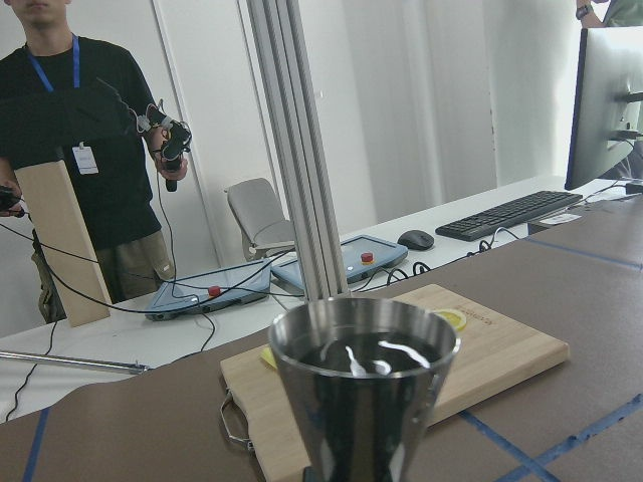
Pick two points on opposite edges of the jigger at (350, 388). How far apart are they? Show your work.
Actual size ≈ 6.1 cm
Endpoints: (283, 388), (442, 388)
Size in pixels = 442 − 283 = 159 px
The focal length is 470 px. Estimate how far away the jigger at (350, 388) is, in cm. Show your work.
Distance = focal length × actual size ÷ size in pixels = 470 × 6.1 ÷ 159 = 18.0 cm
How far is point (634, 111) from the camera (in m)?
1.128
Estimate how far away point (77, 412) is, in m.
0.569
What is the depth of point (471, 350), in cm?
50.5
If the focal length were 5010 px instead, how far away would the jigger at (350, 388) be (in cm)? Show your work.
Distance = focal length × actual size ÷ size in pixels = 5010 × 6.1 ÷ 159 = 192.2 cm
